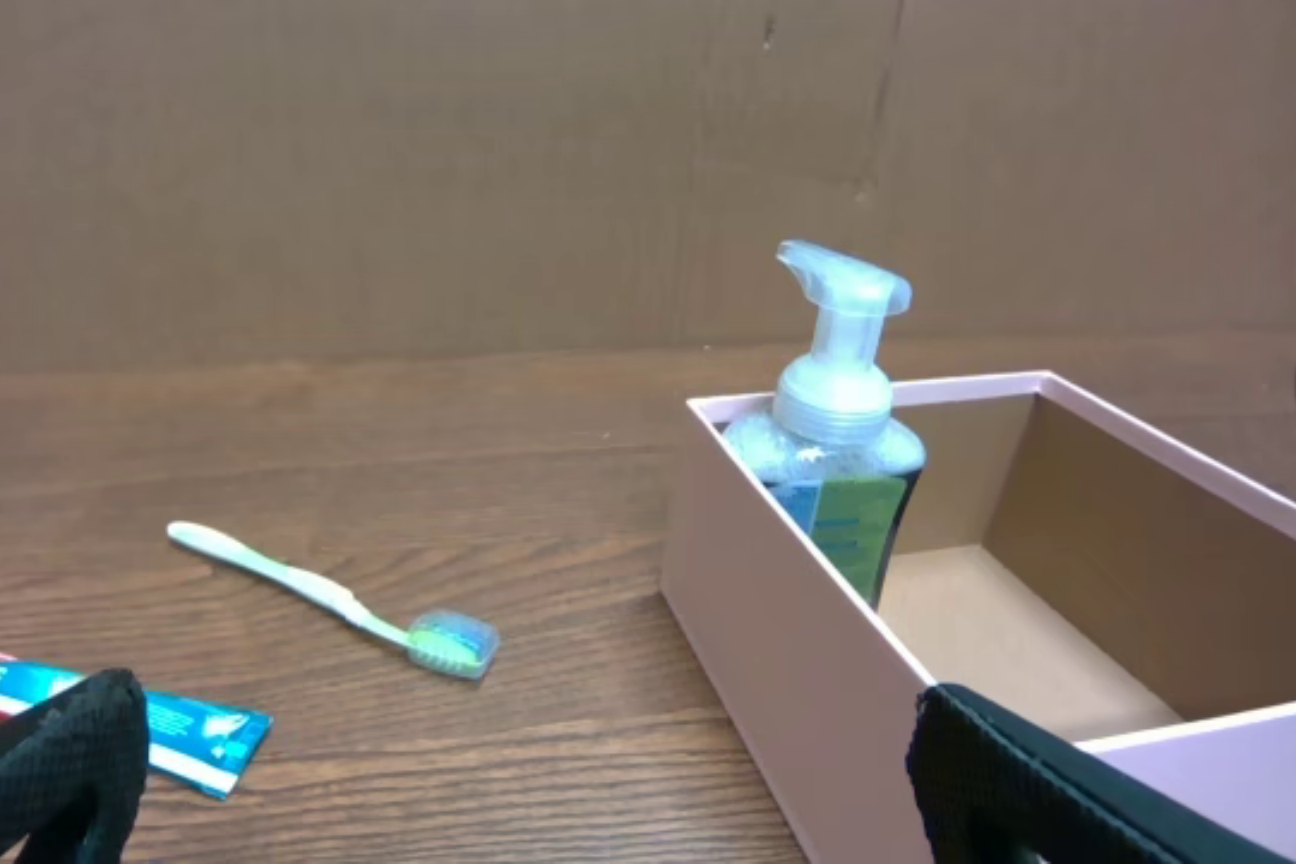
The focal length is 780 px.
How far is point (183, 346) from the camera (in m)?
0.58
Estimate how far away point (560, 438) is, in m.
0.51
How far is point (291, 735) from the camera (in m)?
0.30
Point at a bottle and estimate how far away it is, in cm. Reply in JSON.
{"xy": [824, 445], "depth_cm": 29.5}
